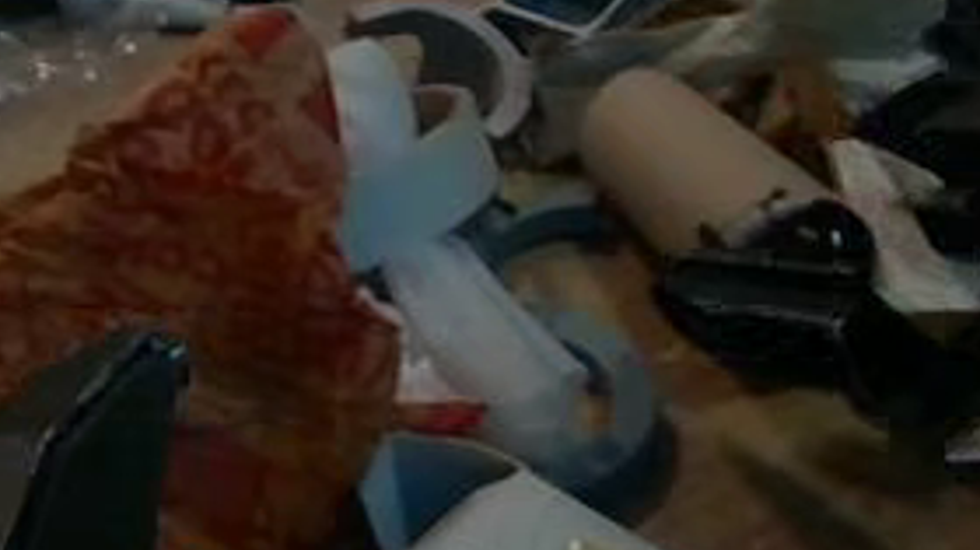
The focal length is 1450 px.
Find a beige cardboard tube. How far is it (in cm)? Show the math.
Position in the image: (670, 155)
Edge pixels: (645, 237), (729, 120)
Size in the image = sqrt((729 - 645)^2 + (237 - 120)^2) = 144 px
Actual size ≈ 4.0 cm
Depth = focal length * actual size / size in the image = 1450 * 4.0 / 144 = 40.3 cm
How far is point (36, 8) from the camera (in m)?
0.569
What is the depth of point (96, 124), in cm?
29.9
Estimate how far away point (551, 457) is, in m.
0.310
